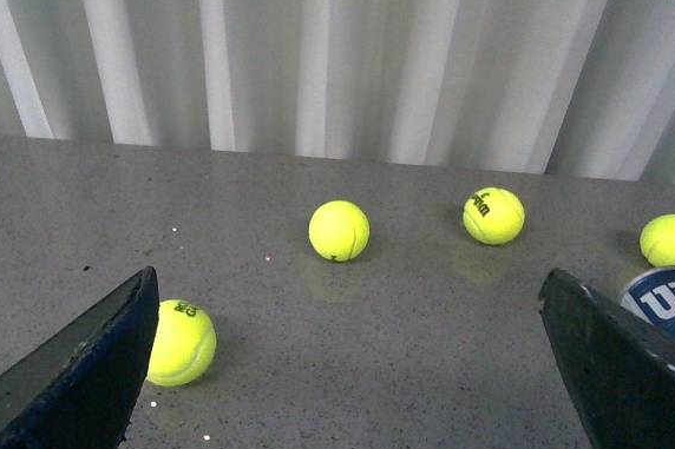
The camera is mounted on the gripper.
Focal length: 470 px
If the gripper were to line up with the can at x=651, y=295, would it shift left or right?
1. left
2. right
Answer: 2
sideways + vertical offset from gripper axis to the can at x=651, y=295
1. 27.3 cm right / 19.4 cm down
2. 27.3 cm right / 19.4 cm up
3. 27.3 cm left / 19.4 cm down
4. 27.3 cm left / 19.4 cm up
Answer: 1
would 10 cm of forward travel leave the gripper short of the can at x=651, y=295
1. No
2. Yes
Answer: 2
